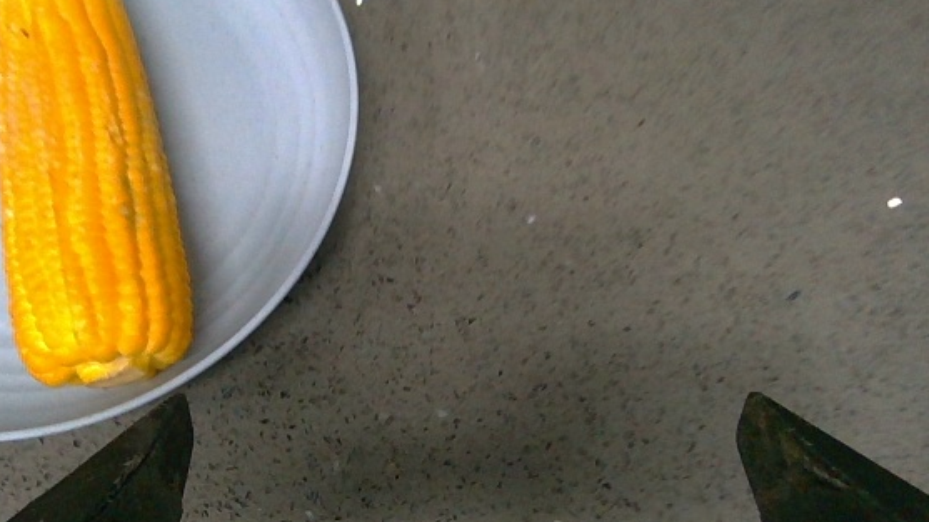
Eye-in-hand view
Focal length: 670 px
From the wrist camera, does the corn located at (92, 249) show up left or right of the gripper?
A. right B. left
B. left

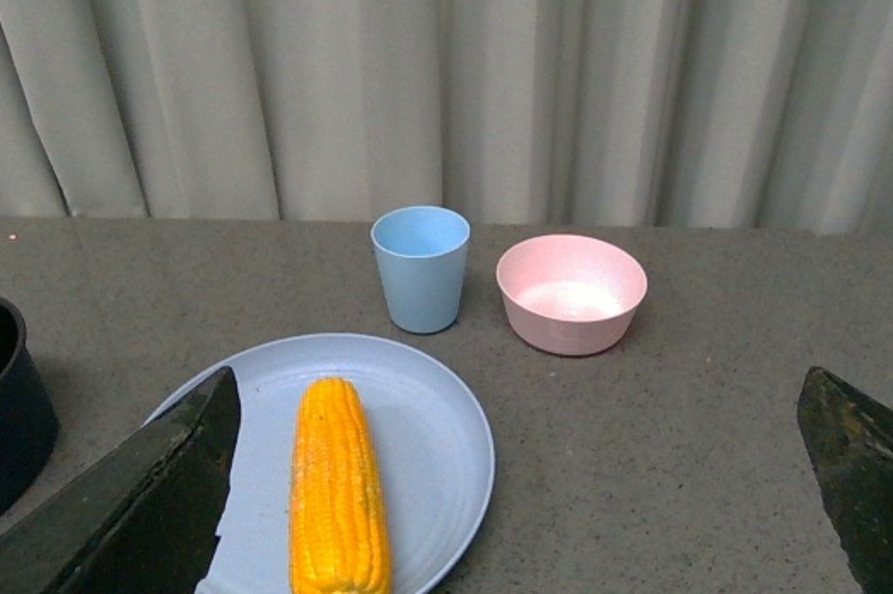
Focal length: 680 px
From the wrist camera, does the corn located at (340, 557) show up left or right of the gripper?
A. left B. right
A. left

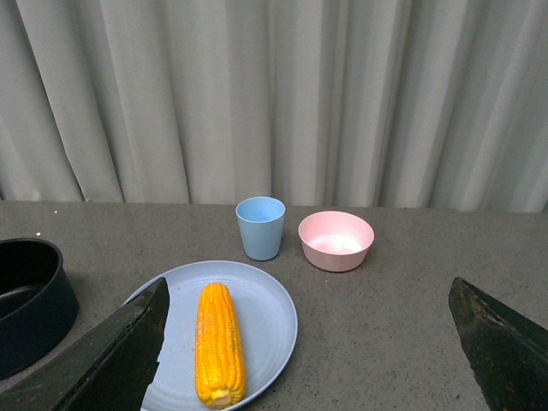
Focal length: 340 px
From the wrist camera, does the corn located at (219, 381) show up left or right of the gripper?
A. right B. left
B. left

